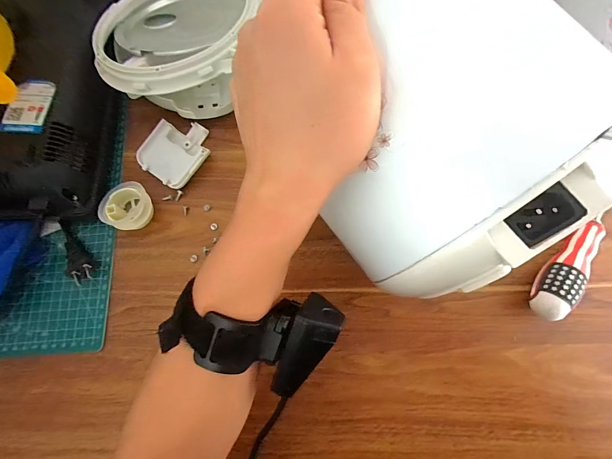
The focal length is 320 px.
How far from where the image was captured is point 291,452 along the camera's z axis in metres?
0.287

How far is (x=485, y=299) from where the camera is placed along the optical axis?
32.3cm

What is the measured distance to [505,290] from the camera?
32.7cm

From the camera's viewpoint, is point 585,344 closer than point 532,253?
No

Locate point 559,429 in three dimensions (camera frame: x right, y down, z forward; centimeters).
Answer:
(22.7, 17.9, 28.9)

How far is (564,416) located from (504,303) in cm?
10.6

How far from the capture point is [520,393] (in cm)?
30.0

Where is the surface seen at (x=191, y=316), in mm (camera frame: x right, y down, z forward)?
(-68, 52, 191)

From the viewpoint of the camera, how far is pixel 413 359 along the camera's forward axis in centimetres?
31.1

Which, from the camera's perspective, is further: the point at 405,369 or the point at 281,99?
the point at 405,369

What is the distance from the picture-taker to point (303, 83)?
0.479 feet

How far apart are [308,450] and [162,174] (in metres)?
0.317

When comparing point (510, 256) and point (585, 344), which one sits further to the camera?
point (585, 344)

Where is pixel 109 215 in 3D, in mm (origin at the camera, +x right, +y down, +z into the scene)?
(-204, -15, 335)

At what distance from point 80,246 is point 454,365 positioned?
397 mm

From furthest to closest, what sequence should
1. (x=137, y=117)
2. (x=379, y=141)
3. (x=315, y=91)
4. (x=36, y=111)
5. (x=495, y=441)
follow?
(x=137, y=117) > (x=36, y=111) > (x=495, y=441) > (x=379, y=141) > (x=315, y=91)

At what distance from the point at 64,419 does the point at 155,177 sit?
0.827 ft

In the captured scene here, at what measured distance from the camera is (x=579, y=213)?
0.153m

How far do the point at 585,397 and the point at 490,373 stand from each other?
0.084 meters

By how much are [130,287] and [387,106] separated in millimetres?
305

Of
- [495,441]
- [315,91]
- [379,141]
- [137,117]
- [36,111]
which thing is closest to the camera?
[315,91]

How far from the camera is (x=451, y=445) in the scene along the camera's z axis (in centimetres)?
28.9

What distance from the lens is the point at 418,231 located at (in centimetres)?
20.2
